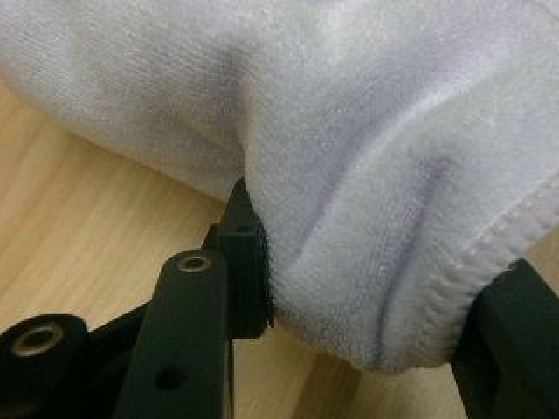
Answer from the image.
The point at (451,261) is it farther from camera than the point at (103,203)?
nope
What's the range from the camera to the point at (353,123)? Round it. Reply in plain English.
Around 8 cm.
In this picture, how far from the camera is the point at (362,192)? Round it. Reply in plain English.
About 7 cm from the camera.
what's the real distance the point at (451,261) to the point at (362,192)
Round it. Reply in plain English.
It comes to 2 cm.
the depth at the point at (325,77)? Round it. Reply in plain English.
Somewhere near 8 cm.
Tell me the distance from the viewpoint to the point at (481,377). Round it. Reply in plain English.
Approximately 6 cm.
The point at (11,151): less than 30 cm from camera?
yep
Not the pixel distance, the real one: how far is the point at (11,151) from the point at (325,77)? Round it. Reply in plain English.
Around 14 cm, point to point.
